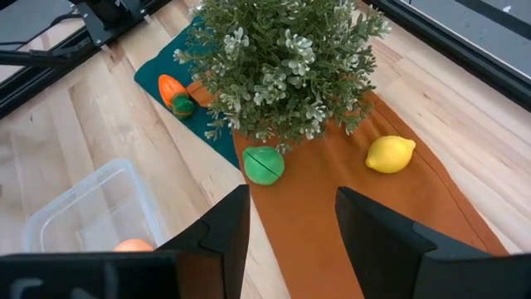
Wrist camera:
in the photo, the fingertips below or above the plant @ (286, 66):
Below.
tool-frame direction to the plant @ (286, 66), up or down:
Up.
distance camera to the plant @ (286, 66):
210 millimeters.
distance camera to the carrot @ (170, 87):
429 millimeters.
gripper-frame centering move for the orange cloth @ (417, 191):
Right: 170 millimeters, down: 97 millimeters.
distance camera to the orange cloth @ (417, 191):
312 millimeters.
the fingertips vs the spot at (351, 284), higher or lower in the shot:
Higher.
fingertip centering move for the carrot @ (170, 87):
Left: 159 millimeters, up: 2 millimeters.
